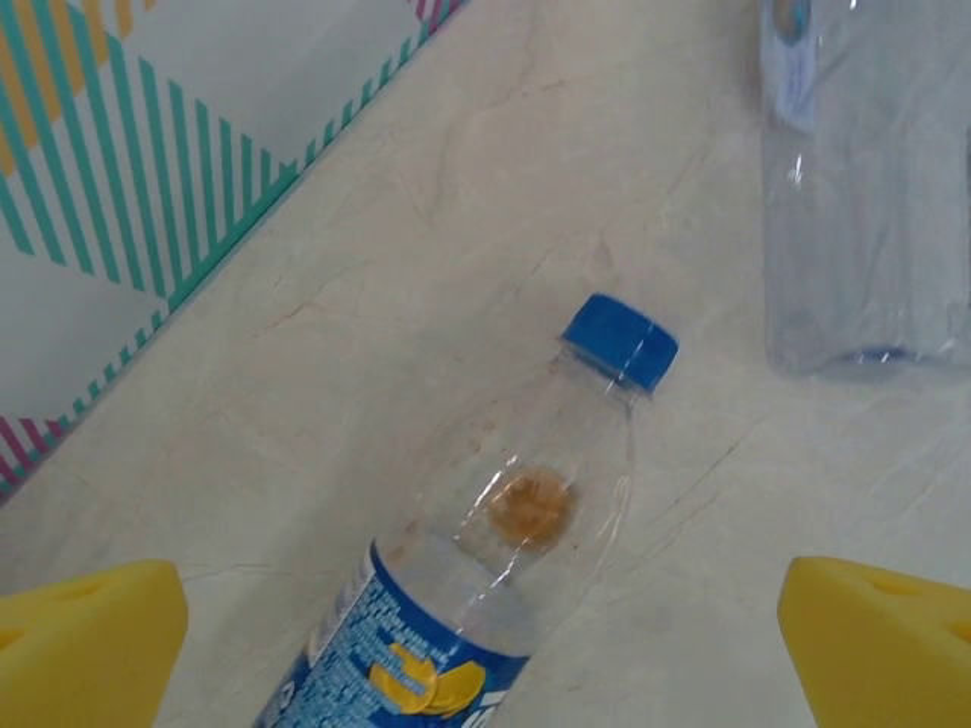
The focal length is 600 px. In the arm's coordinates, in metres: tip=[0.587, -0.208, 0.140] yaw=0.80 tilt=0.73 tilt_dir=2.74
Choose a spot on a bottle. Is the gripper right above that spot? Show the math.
Bottle: at (457, 595)
Spot straight below the gripper: (584, 541)
Gap right in the image ≈ -0.026 m
Gap up in the image ≈ -0.010 m
Image right, in the arm's axes = (cos(yaw), sin(yaw)) = (cos(0.80), sin(0.80)) = (0.697, 0.717)
Image up, in the arm's axes = (-sin(yaw), cos(yaw)) = (-0.717, 0.697)
Move = gap right * image right + gap up * image up = -0.026 * (0.697, 0.717) + (-0.010) * (-0.717, 0.697) = (-0.011, -0.026) m
New position = tip + move = (0.587, -0.208) + (-0.011, -0.026) = (0.576, -0.234) m
Distance to move = sqrt((-0.011)^2 + (-0.026)^2) = 0.028 m
Lined up (within 0.02 m)? 0.028 >= 0.02, so no
